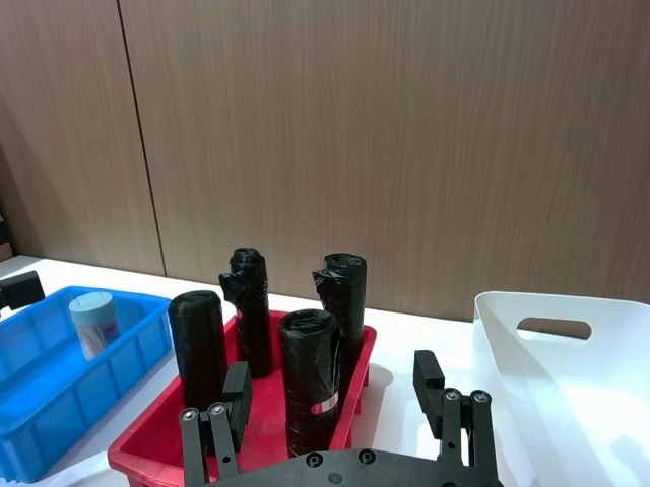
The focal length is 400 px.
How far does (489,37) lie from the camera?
464 millimetres

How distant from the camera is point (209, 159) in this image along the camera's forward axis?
0.64 m

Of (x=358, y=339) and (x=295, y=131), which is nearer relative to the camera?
(x=358, y=339)

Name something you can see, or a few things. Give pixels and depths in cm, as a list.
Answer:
- blue box (60,407): 37.4 cm

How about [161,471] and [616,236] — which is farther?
[616,236]

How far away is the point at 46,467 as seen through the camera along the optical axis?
0.37 metres

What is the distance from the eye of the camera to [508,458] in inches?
10.64

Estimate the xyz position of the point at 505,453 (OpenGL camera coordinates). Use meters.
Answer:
(0.128, -0.147, -0.279)

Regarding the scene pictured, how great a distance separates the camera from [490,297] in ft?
1.45

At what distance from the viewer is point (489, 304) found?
0.45 m

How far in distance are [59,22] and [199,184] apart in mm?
337

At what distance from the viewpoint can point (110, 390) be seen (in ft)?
1.44

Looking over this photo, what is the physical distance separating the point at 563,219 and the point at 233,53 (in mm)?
503

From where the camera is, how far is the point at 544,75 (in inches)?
18.08

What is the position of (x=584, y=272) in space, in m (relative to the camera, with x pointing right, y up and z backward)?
(0.343, -0.037, -0.520)

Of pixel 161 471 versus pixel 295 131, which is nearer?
pixel 161 471

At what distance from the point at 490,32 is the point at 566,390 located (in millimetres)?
423

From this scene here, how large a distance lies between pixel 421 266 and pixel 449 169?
14.7 cm
